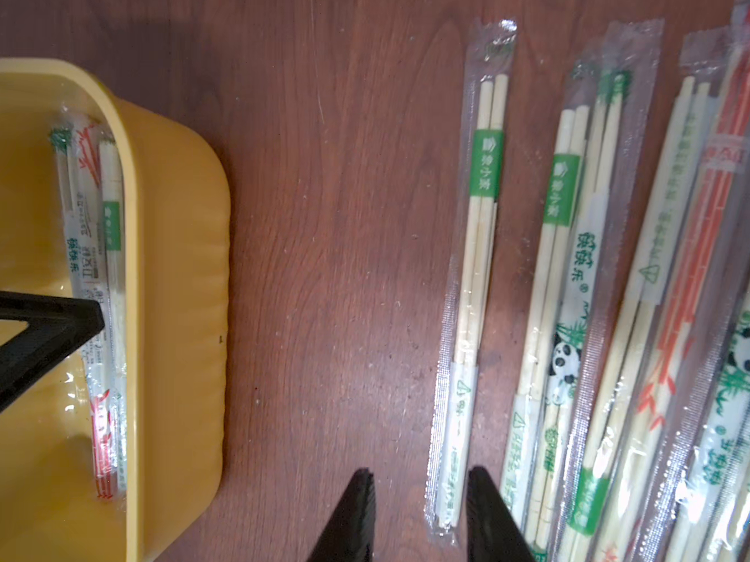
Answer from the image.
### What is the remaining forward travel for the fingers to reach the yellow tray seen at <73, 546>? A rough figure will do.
6 centimetres or so.

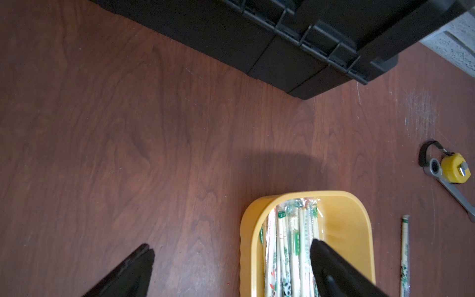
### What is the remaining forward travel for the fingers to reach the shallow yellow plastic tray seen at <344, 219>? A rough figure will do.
10 centimetres or so.

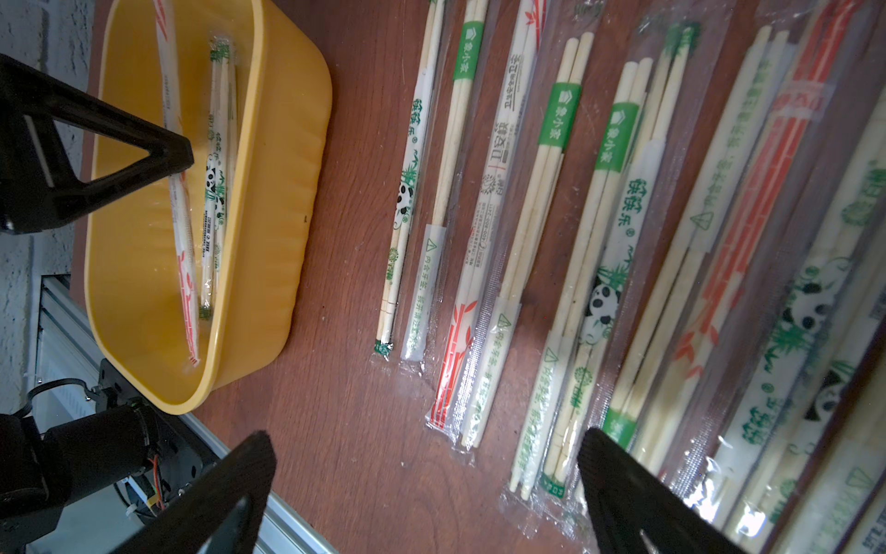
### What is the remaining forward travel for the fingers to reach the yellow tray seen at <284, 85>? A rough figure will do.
12 centimetres or so.

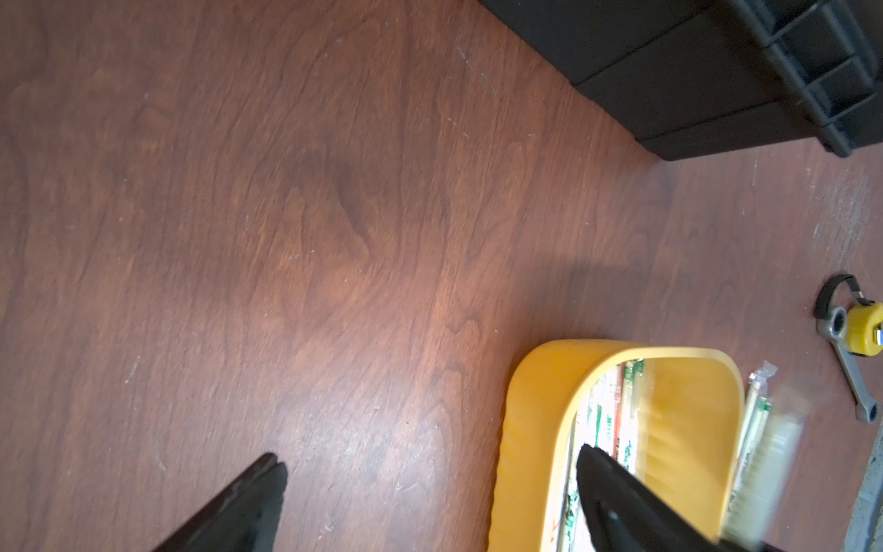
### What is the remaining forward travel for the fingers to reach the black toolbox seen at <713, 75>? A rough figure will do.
12 centimetres or so.

